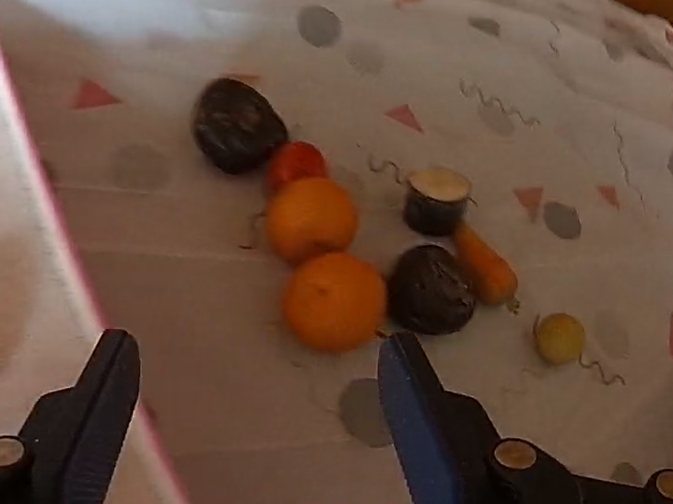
### Seen from the camera, which direction should I sweep my arm to get from the orange at pixel <335, 293> over to the yellowish fruit at pixel <560, 334>: right or left?
right

### In a list sorted by increasing x-coordinate, would an object exactly at the image centre come after or before the yellowish fruit at pixel <560, 334>?
before

### Sweeping a ruler's edge top-to-bottom across the picture, which object does it meet first, the tomato at pixel <294, 160> or the yellowish fruit at pixel <560, 334>?
the tomato

